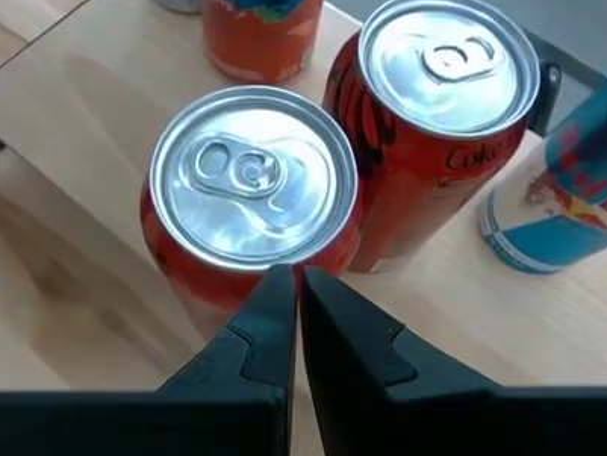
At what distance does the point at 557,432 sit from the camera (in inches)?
1.46

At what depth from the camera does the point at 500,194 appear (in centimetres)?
24.5

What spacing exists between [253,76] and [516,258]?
16.5 centimetres

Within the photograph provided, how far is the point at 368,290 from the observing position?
0.25 metres

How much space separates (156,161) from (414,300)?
16.3cm

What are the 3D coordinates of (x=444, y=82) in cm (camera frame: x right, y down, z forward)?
(4.0, -4.2, 14.5)

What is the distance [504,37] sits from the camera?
0.503 ft

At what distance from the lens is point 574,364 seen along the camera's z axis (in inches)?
9.76

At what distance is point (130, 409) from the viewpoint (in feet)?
0.11

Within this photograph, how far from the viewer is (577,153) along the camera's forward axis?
190mm

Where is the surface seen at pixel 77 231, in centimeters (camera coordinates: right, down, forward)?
(-13.6, 0.2, 28.7)

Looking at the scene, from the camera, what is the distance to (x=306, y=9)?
0.23m

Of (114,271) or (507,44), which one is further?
(114,271)

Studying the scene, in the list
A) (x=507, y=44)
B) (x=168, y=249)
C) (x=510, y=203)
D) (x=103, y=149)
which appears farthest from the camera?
(x=103, y=149)

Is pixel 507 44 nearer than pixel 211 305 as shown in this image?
No

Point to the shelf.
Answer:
(82, 90)

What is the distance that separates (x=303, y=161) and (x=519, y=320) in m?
0.17
